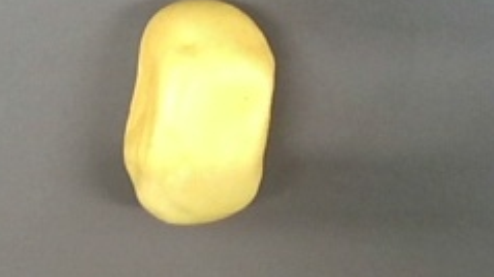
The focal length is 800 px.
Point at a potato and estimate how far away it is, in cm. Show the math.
Location: (201, 112)
Opposite edges: (182, 224), (218, 1)
Apparent size = sqrt((218 - 182)^2 + (224 - 1)^2) = 226 px
Actual size: about 8.9 cm
Depth = focal length * actual size / apparent size = 800 * 8.9 / 226 = 31.5 cm
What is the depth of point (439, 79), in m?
0.349
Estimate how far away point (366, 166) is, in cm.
35.6
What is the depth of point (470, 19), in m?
0.344
